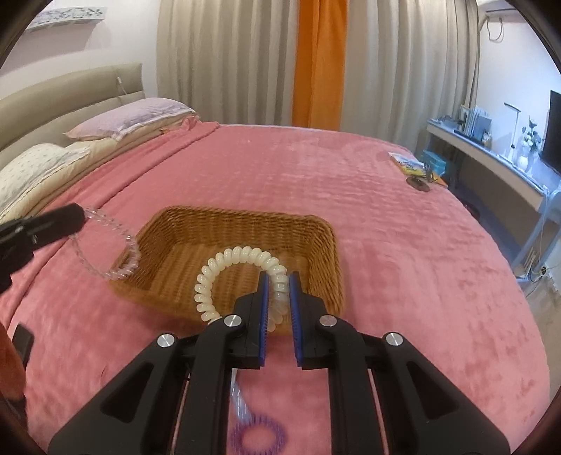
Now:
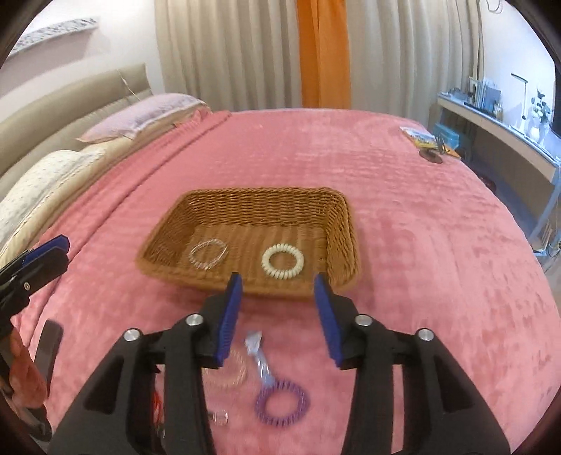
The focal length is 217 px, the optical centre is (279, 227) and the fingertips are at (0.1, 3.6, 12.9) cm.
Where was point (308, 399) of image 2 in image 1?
[287, 434]
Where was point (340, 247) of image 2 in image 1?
[324, 281]
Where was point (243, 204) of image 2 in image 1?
[224, 226]
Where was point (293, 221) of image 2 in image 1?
[275, 248]
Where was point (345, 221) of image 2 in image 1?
[331, 253]
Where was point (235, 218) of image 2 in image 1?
[214, 239]
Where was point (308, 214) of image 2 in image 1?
[290, 241]
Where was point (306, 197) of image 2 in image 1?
[290, 224]
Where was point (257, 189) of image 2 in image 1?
[240, 211]
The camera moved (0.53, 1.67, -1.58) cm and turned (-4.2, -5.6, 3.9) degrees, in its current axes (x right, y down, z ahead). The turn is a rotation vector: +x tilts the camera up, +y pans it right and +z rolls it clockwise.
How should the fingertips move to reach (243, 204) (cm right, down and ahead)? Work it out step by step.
In image 1: (224, 226)
Lens distortion: small
With the camera's turn undone = (224, 226) rotated by (4.2, 5.6, -3.9) degrees = (246, 213)
Parallax in y = 213 - 204 = 9 px, too small to triangulate
Depth by eye ≈ 36.3 cm
Right of the camera = (x - centre x) · depth / focal length = (243 - 279) · 36.3 / 217 = -6.0 cm
Down from the camera = (y - centre y) · depth / focal length = (204 - 227) · 36.3 / 217 = -3.8 cm
From the fingertips = (right, down, depth) - fingertips = (-6.0, -3.8, 36.3) - (0.1, 3.6, 12.9) = (-6.1, -7.4, 23.4) cm
Between the fingers? no
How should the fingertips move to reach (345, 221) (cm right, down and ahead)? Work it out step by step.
In image 1: (331, 253)
Lens distortion: too large to triangulate
Depth by eye ≈ 27.8 cm
Right of the camera ≈ 8.8 cm
Down from the camera ≈ -0.9 cm
From the fingertips = (right, down, depth) - fingertips = (8.8, -0.9, 27.8) - (0.1, 3.6, 12.9) = (8.7, -4.5, 14.9) cm
Between the fingers? no
